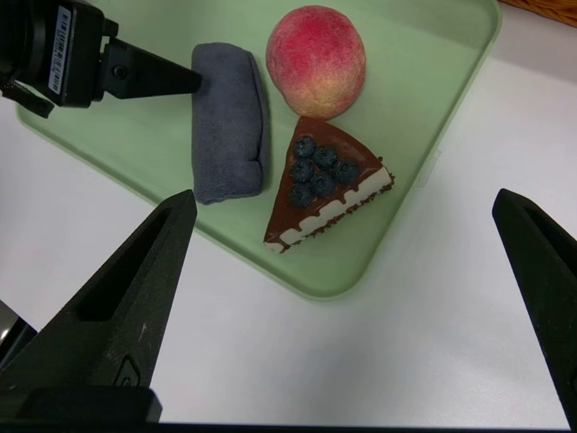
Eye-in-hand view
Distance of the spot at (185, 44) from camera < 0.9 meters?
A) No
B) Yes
B
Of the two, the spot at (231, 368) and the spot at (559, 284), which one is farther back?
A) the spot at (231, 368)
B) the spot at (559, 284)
A
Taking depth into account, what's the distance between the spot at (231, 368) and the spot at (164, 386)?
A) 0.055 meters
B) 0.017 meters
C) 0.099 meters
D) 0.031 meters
A
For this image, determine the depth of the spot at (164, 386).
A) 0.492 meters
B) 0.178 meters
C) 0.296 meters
C
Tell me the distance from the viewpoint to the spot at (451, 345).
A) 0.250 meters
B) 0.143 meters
A
